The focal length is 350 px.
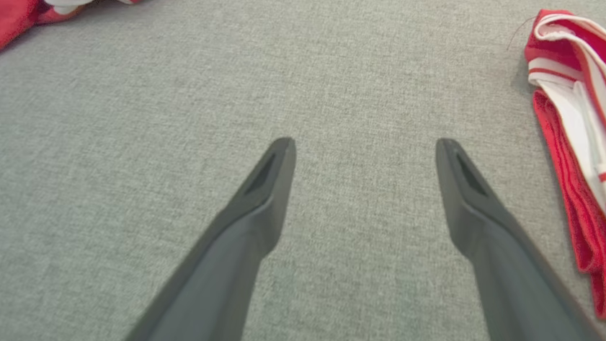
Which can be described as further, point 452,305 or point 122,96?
point 122,96

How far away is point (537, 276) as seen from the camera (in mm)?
64

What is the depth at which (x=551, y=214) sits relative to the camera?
139mm

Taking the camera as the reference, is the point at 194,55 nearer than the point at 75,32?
Yes

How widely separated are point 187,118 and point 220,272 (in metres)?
0.13

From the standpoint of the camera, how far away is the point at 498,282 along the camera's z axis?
68 millimetres

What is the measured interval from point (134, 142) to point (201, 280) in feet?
0.43

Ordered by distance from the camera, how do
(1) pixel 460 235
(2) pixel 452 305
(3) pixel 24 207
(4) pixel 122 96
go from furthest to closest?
(4) pixel 122 96 > (3) pixel 24 207 > (2) pixel 452 305 > (1) pixel 460 235

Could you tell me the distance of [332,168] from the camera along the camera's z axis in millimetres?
162

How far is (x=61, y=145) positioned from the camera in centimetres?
18.4

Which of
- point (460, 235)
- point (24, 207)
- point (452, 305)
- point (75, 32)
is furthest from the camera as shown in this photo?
point (75, 32)

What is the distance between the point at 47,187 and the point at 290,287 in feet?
0.39

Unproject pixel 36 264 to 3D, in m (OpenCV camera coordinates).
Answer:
(-0.103, 0.036, 0.154)

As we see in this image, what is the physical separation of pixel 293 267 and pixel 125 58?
0.16 m

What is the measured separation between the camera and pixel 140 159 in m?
0.17

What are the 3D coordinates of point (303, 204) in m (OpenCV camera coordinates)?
(0.001, 0.014, 0.155)

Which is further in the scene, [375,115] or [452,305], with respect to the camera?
[375,115]

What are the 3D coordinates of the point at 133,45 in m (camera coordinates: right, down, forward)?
(-0.104, -0.078, 0.225)

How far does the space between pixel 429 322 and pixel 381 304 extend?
18 millimetres

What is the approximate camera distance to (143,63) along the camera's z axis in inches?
8.39

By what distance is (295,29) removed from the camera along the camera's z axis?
0.22m

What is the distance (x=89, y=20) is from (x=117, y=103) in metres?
0.10

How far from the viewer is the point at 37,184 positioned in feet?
0.57
